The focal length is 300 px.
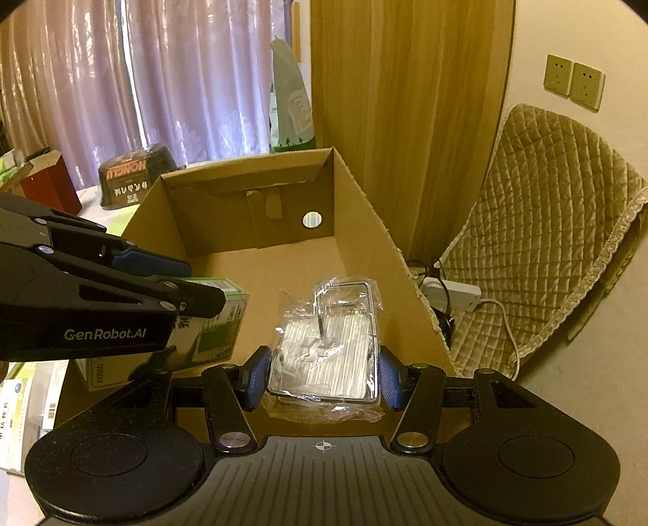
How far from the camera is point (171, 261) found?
17.3 centimetres

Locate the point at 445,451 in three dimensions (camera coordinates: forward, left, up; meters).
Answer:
(0.052, -0.025, -0.035)

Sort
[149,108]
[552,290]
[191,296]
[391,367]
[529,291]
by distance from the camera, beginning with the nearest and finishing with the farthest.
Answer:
1. [391,367]
2. [191,296]
3. [552,290]
4. [529,291]
5. [149,108]

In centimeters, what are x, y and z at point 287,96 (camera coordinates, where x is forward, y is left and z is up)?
(41.2, 5.5, 29.0)

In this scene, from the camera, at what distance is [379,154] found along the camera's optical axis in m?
0.692

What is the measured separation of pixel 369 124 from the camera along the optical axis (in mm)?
634

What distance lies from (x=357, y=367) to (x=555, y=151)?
602 millimetres

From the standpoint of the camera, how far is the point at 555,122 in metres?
0.406

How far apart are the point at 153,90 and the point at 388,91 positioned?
1241 mm

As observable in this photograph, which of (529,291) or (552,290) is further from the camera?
(529,291)

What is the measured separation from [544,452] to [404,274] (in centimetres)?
14.0

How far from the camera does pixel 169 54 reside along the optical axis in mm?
1001

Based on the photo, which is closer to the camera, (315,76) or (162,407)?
(162,407)

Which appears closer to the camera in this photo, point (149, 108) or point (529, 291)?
point (529, 291)

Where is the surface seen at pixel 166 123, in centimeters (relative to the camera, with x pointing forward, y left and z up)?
(125.9, 80.4, 80.7)

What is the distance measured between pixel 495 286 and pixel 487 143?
0.394 m

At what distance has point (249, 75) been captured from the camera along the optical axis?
115.3 cm

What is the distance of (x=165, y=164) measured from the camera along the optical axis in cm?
51.5

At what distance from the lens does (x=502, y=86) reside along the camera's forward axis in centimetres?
56.1

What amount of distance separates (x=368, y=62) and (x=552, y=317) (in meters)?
0.639

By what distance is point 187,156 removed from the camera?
1.391m

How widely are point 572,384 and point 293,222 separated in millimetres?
674

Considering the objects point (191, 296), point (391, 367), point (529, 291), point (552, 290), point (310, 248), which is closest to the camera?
point (391, 367)
